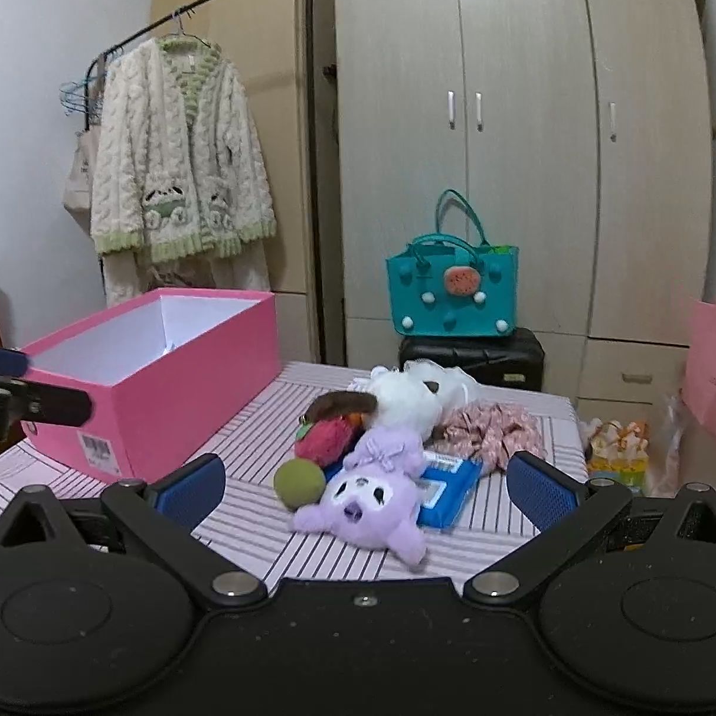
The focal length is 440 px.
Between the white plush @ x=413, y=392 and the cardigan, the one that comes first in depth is the white plush.
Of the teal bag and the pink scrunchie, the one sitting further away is the teal bag.
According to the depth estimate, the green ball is 32.1 centimetres from the camera.
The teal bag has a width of 30.5 centimetres.
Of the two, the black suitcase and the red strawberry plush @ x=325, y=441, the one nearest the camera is the red strawberry plush.
